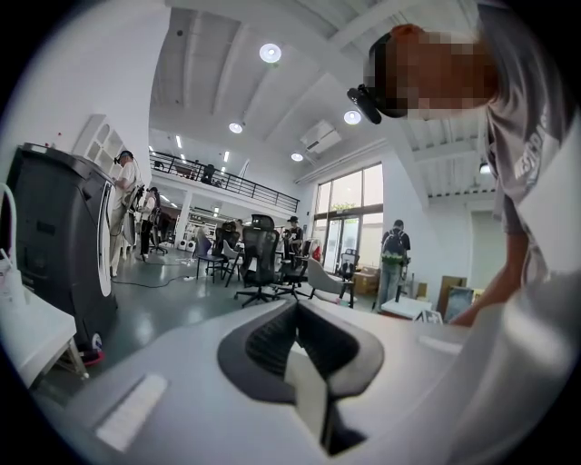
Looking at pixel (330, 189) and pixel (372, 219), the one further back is pixel (330, 189).
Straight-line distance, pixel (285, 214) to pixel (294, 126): 414 cm.
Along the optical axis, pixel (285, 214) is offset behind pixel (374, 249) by 291 cm.
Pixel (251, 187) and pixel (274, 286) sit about 531 cm from each other.
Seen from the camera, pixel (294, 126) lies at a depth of 489 cm.
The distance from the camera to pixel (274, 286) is 259 cm.
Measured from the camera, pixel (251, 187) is 640 cm away.
